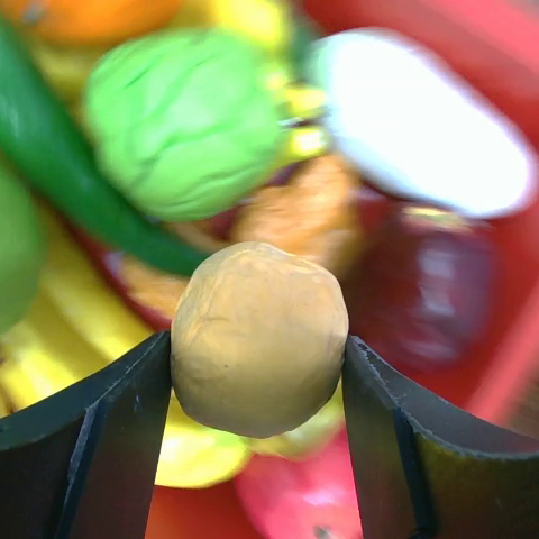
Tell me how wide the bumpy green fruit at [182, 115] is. 63 millimeters
